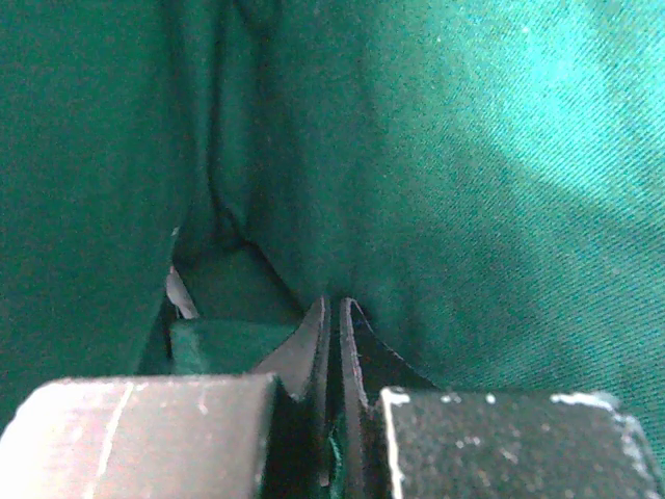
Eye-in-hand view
How far from the camera would you say point (x=456, y=417) is?
Options: 62 mm | 32 mm
Answer:
32 mm
Which is closer to the camera if you compare point (x=158, y=431) and point (x=503, y=217)?
Options: point (x=158, y=431) | point (x=503, y=217)
Answer:
point (x=158, y=431)
Which is closer to where the photo was taken from, point (x=551, y=314) or point (x=318, y=276)?
Options: point (x=318, y=276) | point (x=551, y=314)
Answer:
point (x=551, y=314)
Estimate the camera's range to point (x=644, y=361).
Options: 73 mm | 17 mm | 45 mm | 28 mm
Answer:
73 mm
So how far away from us is point (x=416, y=94) in this picture?
Options: 53 mm | 116 mm
Answer:
116 mm
